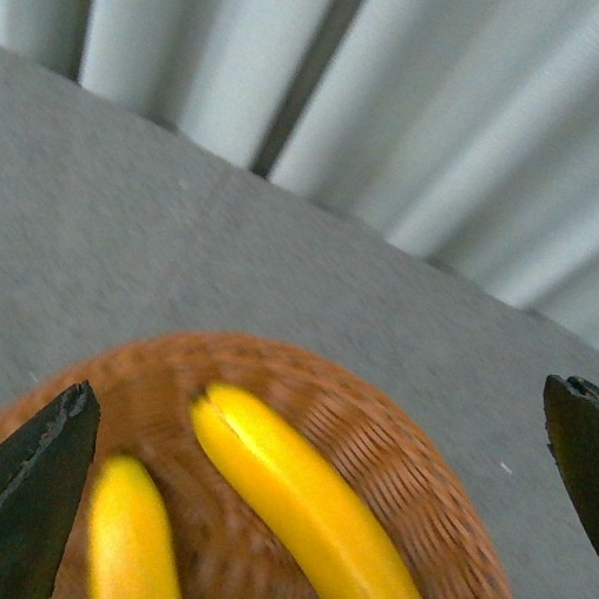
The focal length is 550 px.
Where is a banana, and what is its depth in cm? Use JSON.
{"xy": [273, 466], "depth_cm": 26.4}
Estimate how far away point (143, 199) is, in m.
0.408
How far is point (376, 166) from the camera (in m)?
0.457
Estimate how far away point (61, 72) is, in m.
0.465
